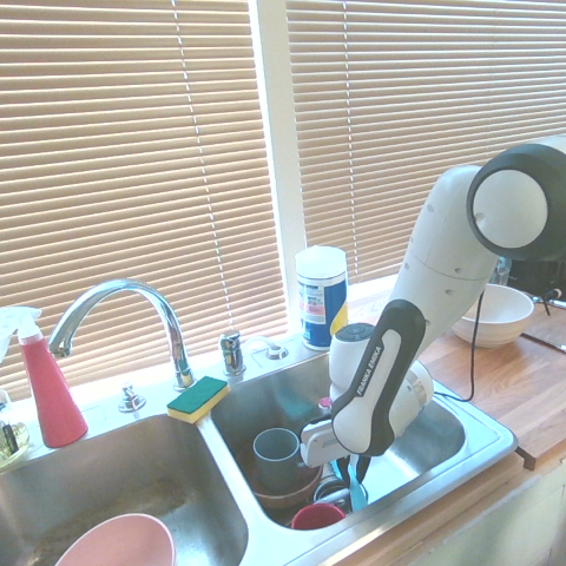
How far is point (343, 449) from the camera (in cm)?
82.6
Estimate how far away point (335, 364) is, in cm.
74.7
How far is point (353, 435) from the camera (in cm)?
64.0
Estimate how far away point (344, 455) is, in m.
0.834
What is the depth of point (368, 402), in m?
0.620
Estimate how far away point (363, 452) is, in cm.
64.3
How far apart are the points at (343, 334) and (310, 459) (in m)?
0.235
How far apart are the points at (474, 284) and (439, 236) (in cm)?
7.7
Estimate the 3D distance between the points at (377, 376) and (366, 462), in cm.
35.0
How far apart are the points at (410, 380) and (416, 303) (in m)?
0.177
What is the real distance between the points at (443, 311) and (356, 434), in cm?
21.2
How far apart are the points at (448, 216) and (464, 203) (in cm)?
2.2
